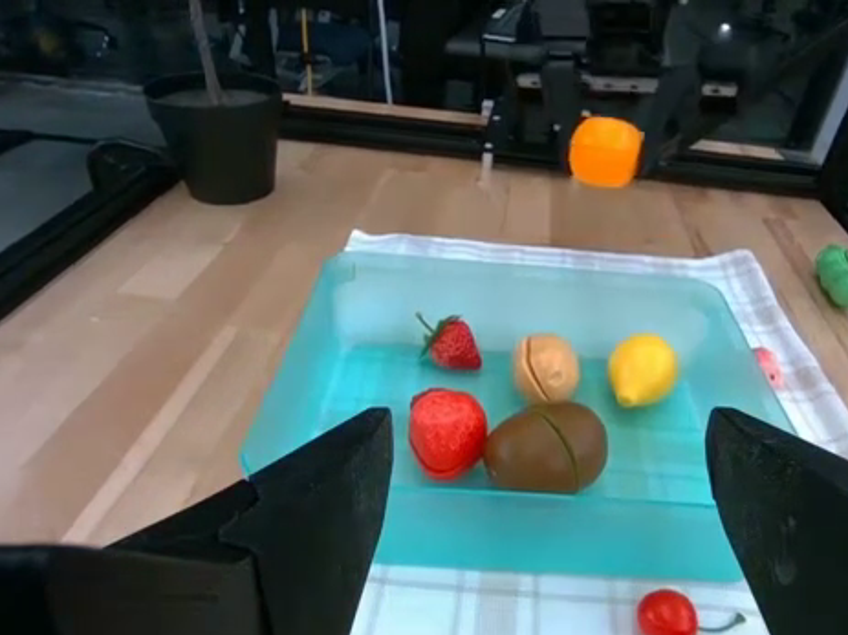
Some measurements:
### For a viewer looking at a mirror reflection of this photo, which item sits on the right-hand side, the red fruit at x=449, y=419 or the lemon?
the red fruit

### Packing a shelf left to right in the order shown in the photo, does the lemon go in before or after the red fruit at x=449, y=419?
after

